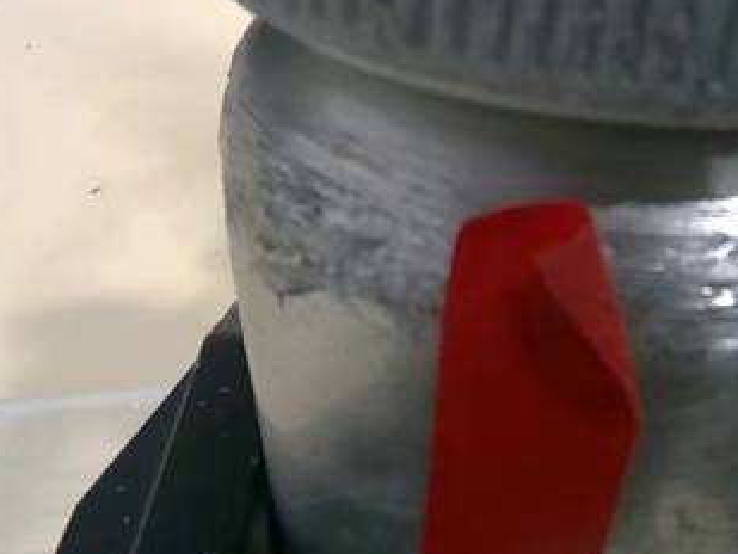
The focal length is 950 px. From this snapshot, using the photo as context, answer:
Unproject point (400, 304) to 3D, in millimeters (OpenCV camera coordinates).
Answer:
(2, 2, 55)

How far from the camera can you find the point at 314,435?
5.9 cm

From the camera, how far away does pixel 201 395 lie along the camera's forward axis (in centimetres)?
7.2

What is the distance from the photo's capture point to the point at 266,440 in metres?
0.06

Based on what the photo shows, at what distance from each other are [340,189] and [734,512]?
0.03 metres

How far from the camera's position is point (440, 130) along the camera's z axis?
5.3 cm

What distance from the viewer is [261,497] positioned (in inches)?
2.55

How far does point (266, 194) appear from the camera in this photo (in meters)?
0.06

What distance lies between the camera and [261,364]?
0.201 feet

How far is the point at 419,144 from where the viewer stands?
0.05 m

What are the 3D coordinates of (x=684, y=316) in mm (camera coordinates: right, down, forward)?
(18, 2, 52)

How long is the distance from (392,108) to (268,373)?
0.02 meters

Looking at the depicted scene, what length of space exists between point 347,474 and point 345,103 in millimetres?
22

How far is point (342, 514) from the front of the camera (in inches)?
2.35

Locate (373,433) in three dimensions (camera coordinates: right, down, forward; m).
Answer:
(0.000, 0.009, 0.057)
